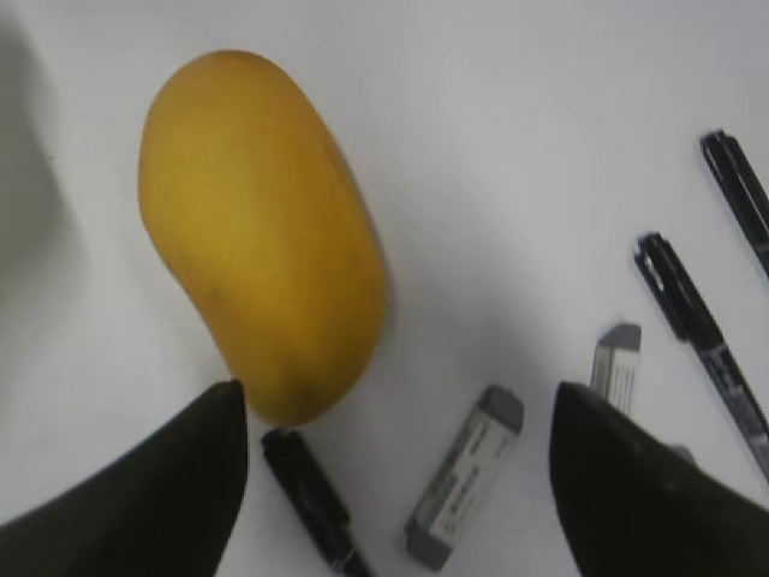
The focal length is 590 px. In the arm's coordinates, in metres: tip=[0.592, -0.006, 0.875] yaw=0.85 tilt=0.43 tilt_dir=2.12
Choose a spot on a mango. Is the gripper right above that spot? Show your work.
Mango: pixel (255, 215)
Spot straight below the gripper: (361, 381)
Gap right in the image: about -0.034 m
Gap up in the image: about 0.053 m
Image right, in the arm's axes = (cos(yaw), sin(yaw)) = (cos(0.85), sin(0.85)) = (0.660, 0.751)
Image up, in the arm's axes = (-sin(yaw), cos(yaw)) = (-0.751, 0.660)
Move = gap right * image right + gap up * image up = -0.034 * (0.660, 0.751) + 0.053 * (-0.751, 0.660) = (-0.062, 0.009) m
Goal = tip + move = (0.592, -0.006) + (-0.062, 0.009) = (0.530, 0.003) m
Distance to move = sqrt((-0.062)^2 + 0.009^2) = 0.063 m
Lined up (within 0.02 m)? 0.063 >= 0.02, so no
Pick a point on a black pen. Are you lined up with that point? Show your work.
Black pen: pixel (325, 516)
Spot straight below the gripper: (361, 381)
Gap right in the image: about -0.011 m
Gap up in the image: about -0.050 m
Image right, in the arm's axes = (cos(yaw), sin(yaw)) = (cos(0.85), sin(0.85)) = (0.660, 0.751)
Image up, in the arm's axes = (-sin(yaw), cos(yaw)) = (-0.751, 0.660)
Move = gap right * image right + gap up * image up = -0.011 * (0.660, 0.751) + (-0.050) * (-0.751, 0.660) = (0.030, -0.041) m
Goal = tip + move = (0.592, -0.006) + (0.030, -0.041) = (0.622, -0.047) m
Distance to move = sqrt(0.030^2 + (-0.041)^2) = 0.051 m
Lined up (within 0.02 m)? 0.051 >= 0.02, so no
